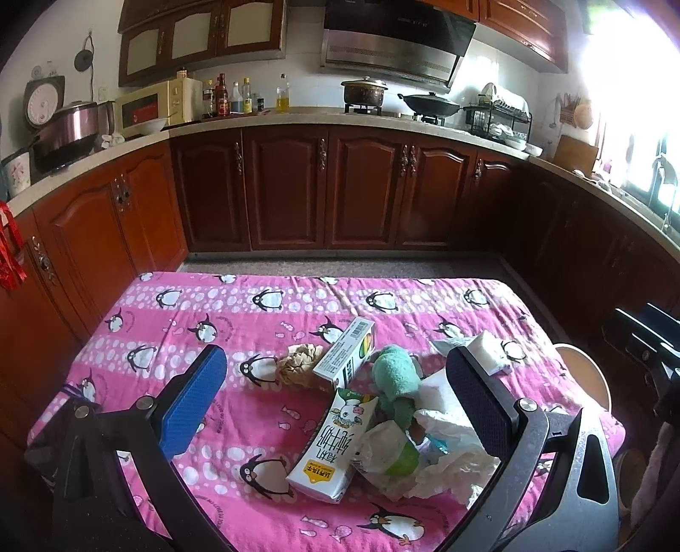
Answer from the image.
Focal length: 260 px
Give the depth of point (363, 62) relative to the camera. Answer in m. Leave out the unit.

1.234

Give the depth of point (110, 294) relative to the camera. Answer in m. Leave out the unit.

0.673

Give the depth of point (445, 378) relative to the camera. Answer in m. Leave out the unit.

0.216

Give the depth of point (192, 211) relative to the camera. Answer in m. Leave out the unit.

1.209

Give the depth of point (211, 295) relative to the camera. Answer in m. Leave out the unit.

0.425

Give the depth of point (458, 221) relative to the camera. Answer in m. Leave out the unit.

1.408

